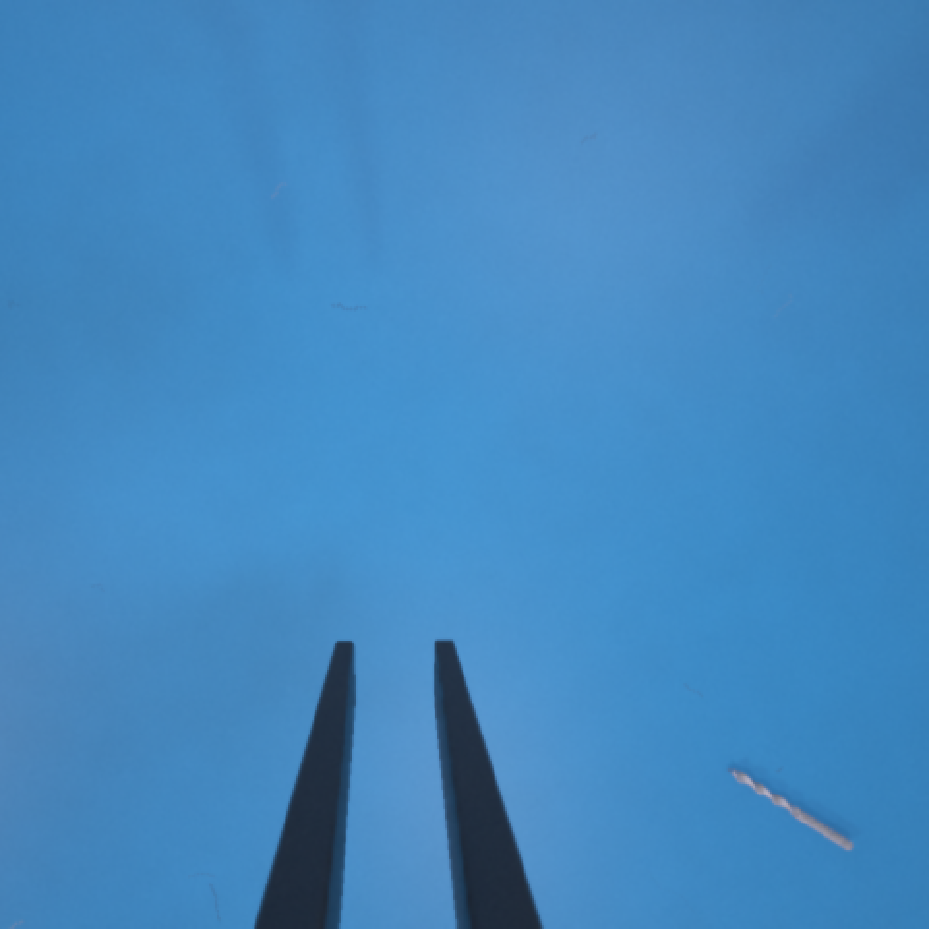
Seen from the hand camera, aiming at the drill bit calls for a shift down.
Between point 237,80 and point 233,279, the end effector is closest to point 233,279.
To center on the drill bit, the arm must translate right.
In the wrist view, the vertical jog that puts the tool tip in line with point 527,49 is 12.5cm up.
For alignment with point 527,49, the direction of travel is right.
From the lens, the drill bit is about 22.4cm away.
